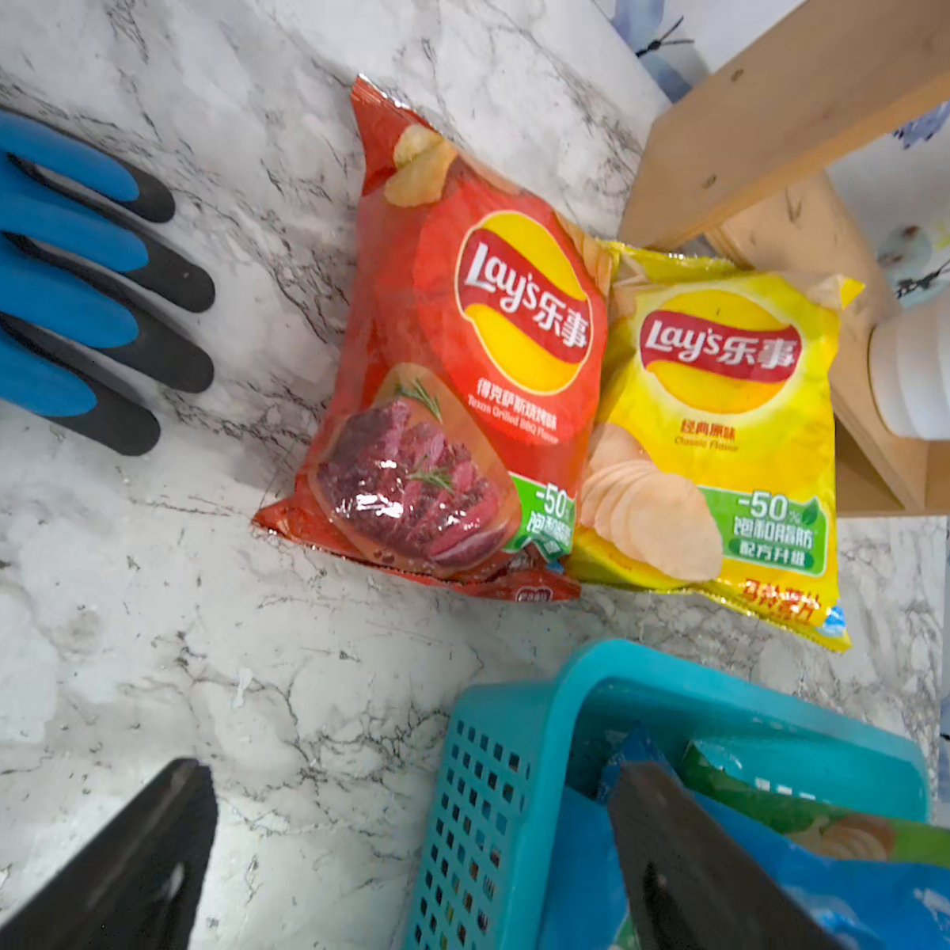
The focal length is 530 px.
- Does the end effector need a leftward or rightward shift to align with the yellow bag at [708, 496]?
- Right
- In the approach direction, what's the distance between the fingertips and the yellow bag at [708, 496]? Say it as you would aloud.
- One hundred seventy-two millimetres
